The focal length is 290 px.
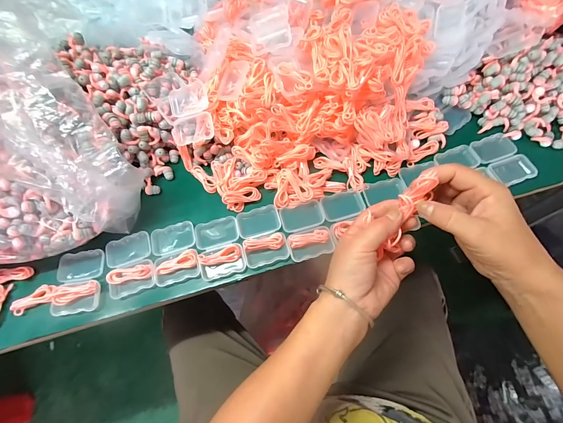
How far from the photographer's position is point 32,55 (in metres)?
0.33

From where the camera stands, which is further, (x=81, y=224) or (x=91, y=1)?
(x=91, y=1)

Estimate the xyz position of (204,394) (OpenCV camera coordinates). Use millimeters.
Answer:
(-120, 286, 452)

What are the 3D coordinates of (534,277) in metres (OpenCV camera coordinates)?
(0.208, 0.054, 0.236)

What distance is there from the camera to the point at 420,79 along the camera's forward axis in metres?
0.40

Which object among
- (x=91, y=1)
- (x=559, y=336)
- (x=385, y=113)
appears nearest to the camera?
(x=559, y=336)

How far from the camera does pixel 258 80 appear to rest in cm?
38.5

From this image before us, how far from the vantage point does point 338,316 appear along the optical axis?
0.858 ft

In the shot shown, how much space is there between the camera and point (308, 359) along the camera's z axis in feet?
0.85

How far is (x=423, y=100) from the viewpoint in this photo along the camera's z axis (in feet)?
1.36

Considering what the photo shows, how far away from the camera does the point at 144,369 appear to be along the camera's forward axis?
1037 millimetres

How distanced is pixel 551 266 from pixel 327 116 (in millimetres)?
278

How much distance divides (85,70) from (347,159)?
37.7 centimetres

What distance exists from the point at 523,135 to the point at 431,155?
13.8cm

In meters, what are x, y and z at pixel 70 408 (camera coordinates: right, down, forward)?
(-0.720, 0.670, 0.981)

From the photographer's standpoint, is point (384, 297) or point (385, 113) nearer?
point (384, 297)

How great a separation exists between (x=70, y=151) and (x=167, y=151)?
0.12 meters

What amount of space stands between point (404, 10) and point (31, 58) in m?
0.46

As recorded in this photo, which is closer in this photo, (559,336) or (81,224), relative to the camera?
(559,336)

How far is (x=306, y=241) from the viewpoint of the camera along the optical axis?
354 millimetres

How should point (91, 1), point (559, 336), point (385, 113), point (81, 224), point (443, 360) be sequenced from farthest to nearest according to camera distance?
1. point (91, 1)
2. point (443, 360)
3. point (385, 113)
4. point (81, 224)
5. point (559, 336)

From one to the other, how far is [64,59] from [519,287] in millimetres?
609

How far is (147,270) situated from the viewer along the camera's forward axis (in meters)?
0.35
